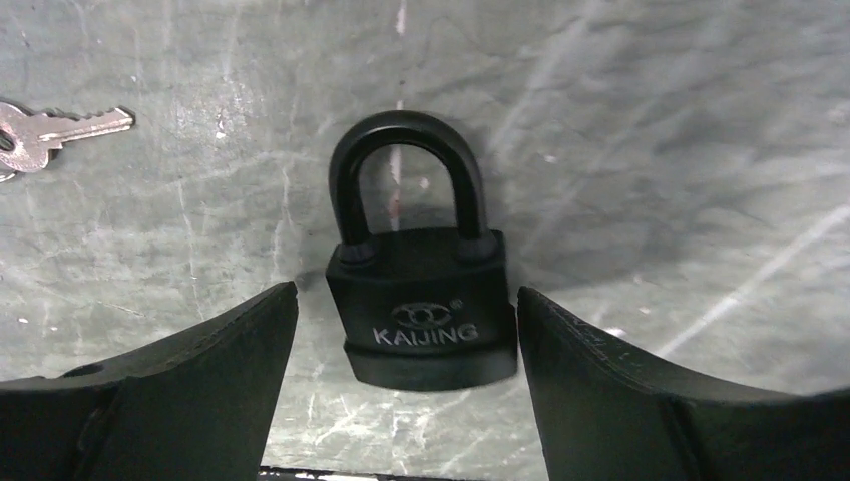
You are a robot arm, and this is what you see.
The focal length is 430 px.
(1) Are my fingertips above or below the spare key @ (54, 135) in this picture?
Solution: below
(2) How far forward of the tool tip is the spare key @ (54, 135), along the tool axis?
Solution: 17 millimetres
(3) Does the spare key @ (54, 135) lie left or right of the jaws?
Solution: left
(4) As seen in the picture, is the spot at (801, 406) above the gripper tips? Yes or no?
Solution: no
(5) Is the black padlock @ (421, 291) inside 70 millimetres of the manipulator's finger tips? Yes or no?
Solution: yes
